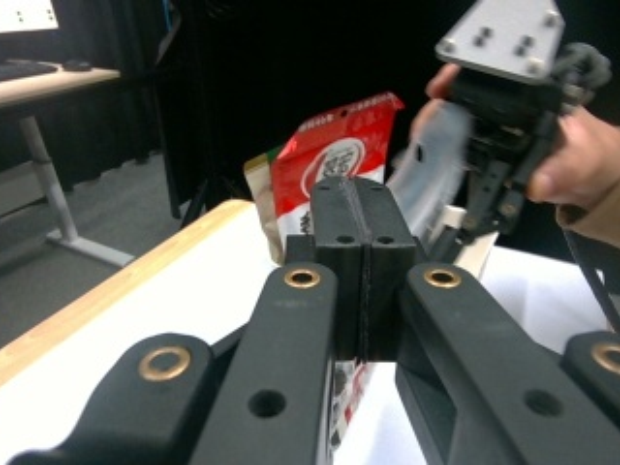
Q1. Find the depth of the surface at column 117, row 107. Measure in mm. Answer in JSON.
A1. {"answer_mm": 2460}

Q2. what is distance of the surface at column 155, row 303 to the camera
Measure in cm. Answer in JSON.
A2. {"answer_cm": 49.5}

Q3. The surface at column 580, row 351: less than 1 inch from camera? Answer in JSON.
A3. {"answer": false}

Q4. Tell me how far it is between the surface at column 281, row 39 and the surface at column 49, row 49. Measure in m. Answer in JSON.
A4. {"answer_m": 1.513}

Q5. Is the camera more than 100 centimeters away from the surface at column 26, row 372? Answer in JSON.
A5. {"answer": false}

